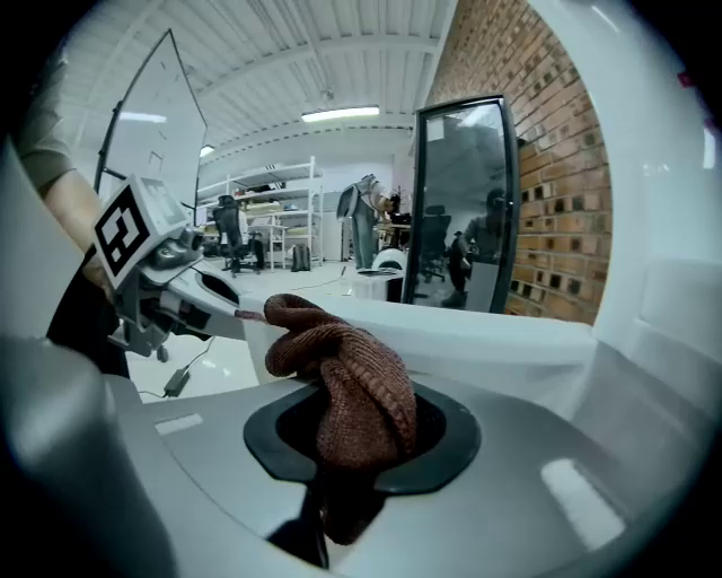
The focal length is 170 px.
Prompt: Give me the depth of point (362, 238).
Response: About 2.04 metres.

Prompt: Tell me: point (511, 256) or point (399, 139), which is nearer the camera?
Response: Point (511, 256).

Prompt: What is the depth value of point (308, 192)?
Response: About 2.89 metres.

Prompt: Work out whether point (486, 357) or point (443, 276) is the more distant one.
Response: Point (443, 276).

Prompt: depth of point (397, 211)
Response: About 2.24 metres.

